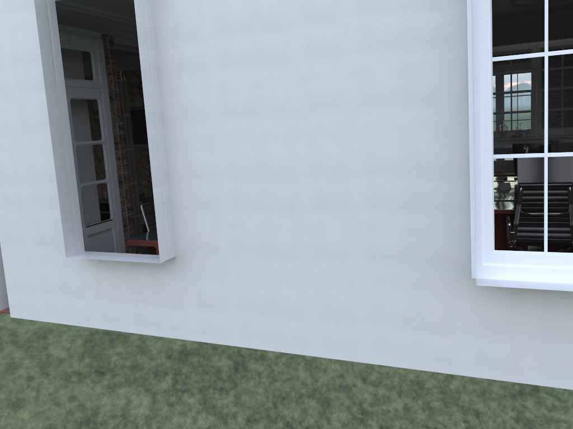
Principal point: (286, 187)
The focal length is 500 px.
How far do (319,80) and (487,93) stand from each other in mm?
1045

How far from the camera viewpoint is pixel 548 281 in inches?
110

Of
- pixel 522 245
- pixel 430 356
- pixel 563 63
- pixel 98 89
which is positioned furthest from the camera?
pixel 563 63

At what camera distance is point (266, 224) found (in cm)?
358

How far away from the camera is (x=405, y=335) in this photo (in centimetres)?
330

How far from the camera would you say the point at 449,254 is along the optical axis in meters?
3.12

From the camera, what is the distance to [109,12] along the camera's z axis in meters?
5.40

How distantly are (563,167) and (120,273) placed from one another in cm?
421

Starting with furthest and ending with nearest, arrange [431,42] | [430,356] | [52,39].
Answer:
1. [52,39]
2. [430,356]
3. [431,42]

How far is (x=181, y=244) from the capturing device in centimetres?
389

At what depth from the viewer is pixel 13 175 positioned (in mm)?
4493

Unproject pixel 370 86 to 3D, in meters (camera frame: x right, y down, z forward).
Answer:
(0.54, -0.64, 3.16)

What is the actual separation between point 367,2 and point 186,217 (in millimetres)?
2029

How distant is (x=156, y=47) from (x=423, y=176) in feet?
7.13

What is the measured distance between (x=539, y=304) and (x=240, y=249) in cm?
201

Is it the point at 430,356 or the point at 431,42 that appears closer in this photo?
the point at 431,42

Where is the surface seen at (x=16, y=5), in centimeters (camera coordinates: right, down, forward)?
(-228, -154, 419)

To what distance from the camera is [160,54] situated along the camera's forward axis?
3717mm

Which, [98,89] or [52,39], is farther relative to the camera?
[98,89]

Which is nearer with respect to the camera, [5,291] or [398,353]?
[398,353]

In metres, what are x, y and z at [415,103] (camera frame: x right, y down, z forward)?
(0.80, -0.52, 3.07)

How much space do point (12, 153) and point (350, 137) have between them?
3132 mm

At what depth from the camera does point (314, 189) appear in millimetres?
3398
